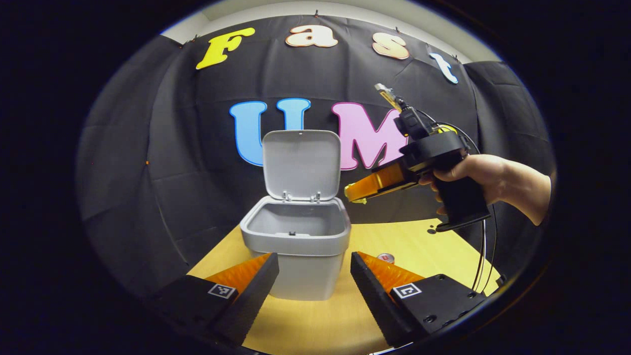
deeper object, the light wooden table at [420, 242] vs the grey garbage bin at [305, 280]: The light wooden table.
point [347, 75] camera range: 511 millimetres.
point [292, 120] camera distance: 575 millimetres.
less depth (point [300, 214] vs point [295, 122]): Point [300, 214].
farthest of point [252, 152] and point [316, 137]: Point [252, 152].
point [373, 102] camera distance: 547 millimetres.
estimated 3D distance, point [292, 120] to point [300, 214]: 394 millimetres.
